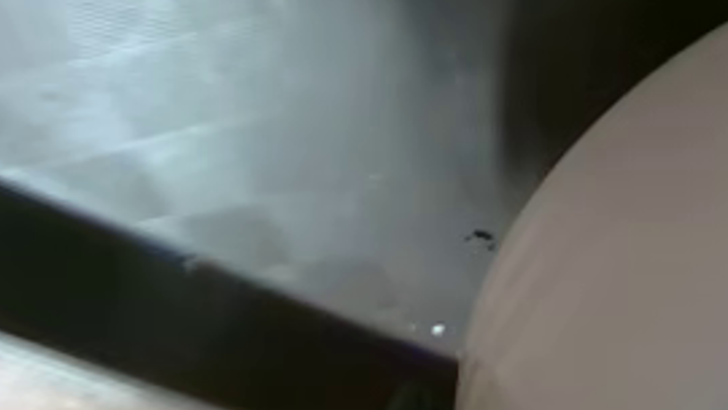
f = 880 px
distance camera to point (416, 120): 11 cm
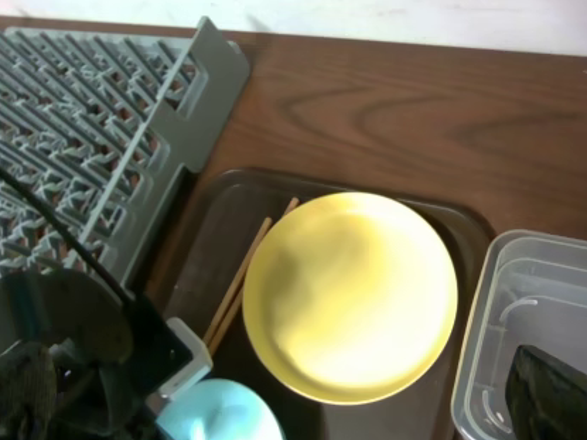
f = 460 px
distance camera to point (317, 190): 46 cm
